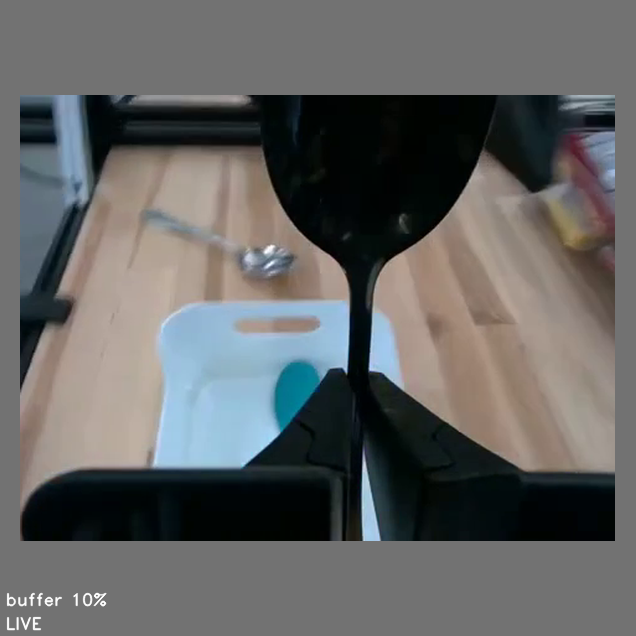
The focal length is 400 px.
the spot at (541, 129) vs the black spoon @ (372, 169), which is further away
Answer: the spot at (541, 129)
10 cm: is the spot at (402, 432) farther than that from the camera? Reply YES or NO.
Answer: NO
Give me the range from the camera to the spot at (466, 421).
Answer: 30.3 cm
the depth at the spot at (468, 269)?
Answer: 40.1 cm
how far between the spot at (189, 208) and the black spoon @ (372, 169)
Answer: 38.8 cm
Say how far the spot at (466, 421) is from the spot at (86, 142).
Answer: 46.9 cm
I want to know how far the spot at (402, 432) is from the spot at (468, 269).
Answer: 36.5 cm
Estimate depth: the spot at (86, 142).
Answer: 43.3 cm
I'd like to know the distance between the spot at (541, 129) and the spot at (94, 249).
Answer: 37.9 cm
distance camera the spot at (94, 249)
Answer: 38.7 cm
